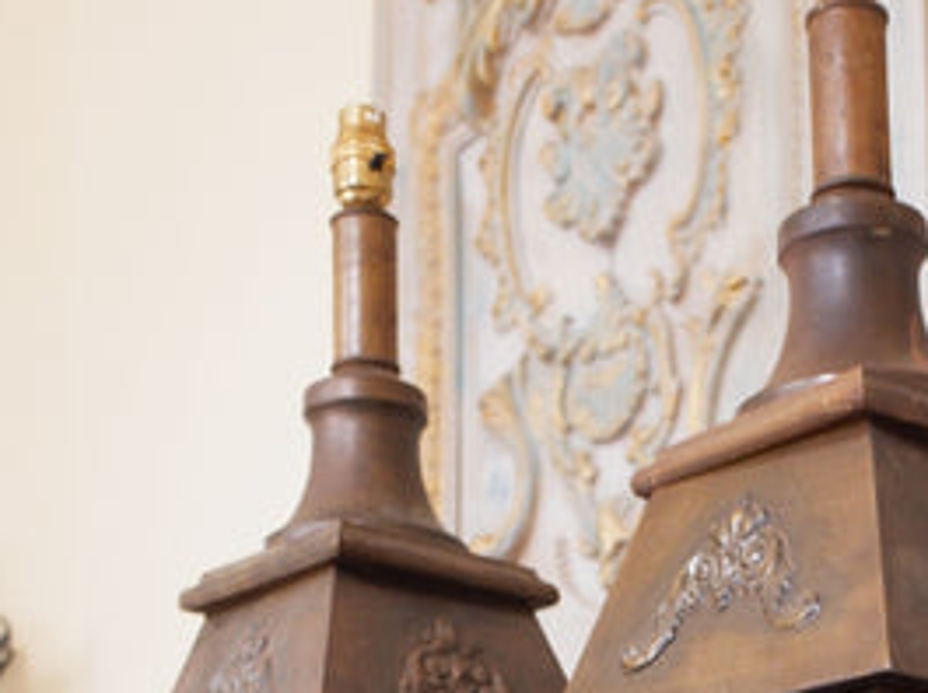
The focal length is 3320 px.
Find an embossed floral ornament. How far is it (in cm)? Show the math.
Pixel: (730, 579)
Endpoints: (625, 652), (786, 544)
Span in the image = sqrt((786 - 625)^2 + (652 - 544)^2) = 194 px
Physical span ≈ 7.4 cm
Depth = focal length * physical span / span in the image = 3320 * 7.4 / 194 = 126.6 cm
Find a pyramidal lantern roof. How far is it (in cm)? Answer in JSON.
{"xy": [856, 474], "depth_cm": 124.3}
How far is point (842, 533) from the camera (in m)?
1.236
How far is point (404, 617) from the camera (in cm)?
148.9
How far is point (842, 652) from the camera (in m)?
1.211
